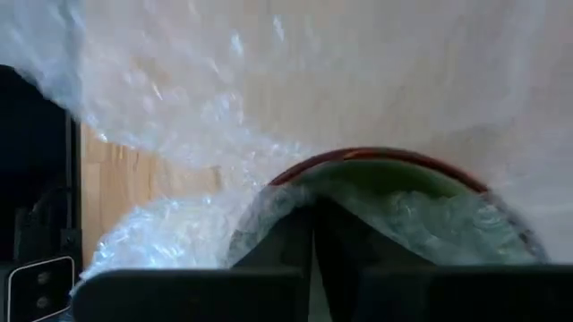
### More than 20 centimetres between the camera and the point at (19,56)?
Yes.

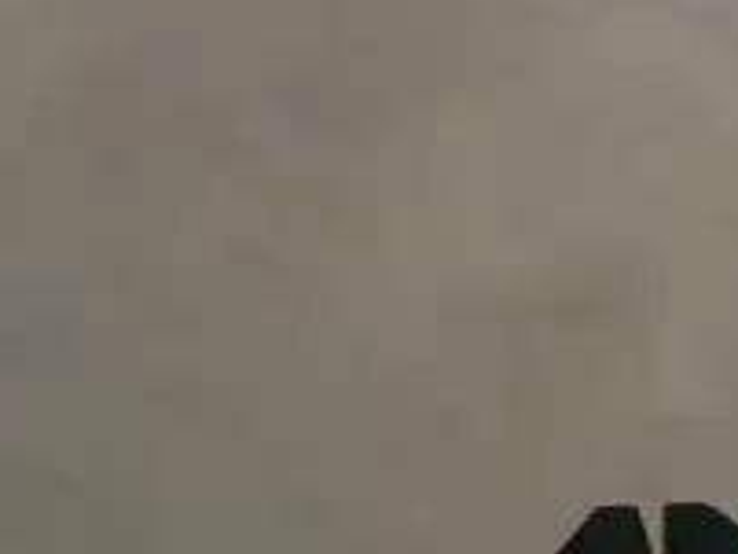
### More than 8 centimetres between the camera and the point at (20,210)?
Yes.

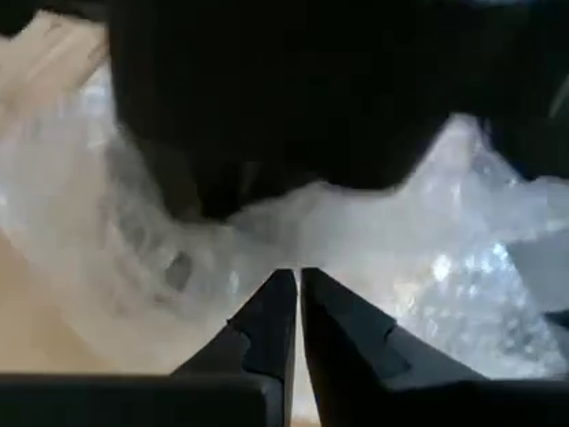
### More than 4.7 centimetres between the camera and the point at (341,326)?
Yes.

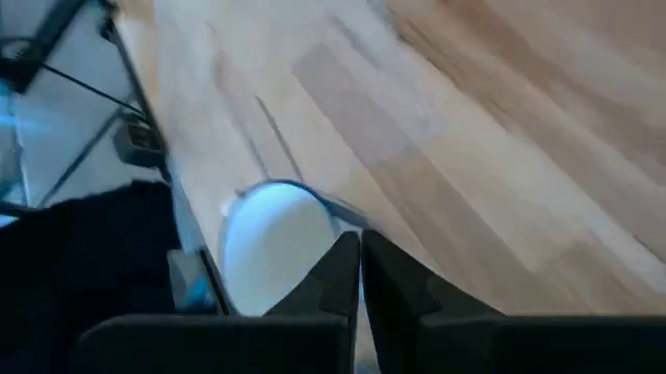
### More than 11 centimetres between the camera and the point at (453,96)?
Yes.

